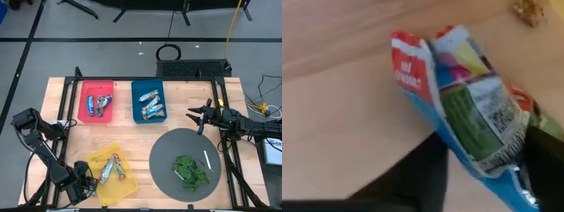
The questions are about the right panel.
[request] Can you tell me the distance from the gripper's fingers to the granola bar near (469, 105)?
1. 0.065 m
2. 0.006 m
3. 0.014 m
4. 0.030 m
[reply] 4
